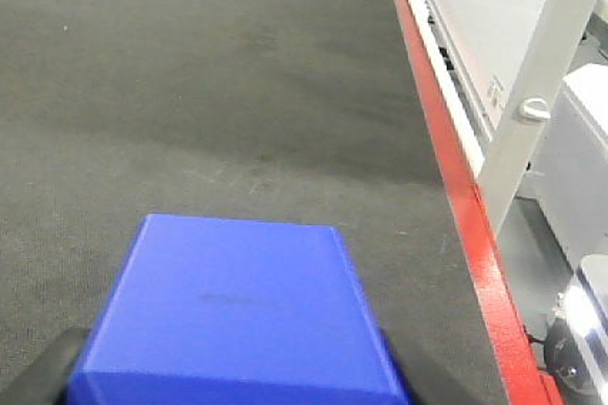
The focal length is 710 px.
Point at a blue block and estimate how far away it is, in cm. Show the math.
Pixel: (236, 392)
Opposite edges: (67, 392), (404, 392)
Apparent span = 404 − 67 = 337 px
Actual span ≈ 4.4 cm
Depth = focal length × actual span / apparent span = 710 × 4.4 / 337 = 9.3 cm
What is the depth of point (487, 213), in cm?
69.5
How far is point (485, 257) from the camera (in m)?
0.585
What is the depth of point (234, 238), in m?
0.134
